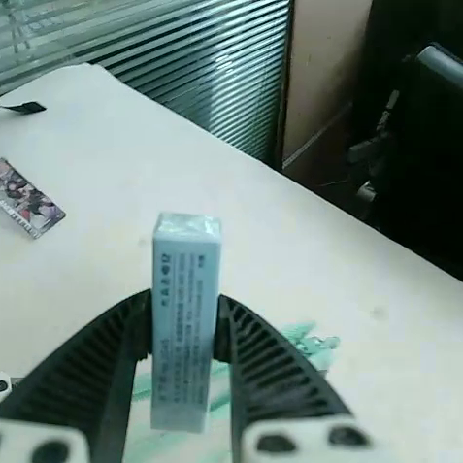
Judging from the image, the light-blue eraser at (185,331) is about 7.1cm long.
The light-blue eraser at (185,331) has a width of 1.8cm.
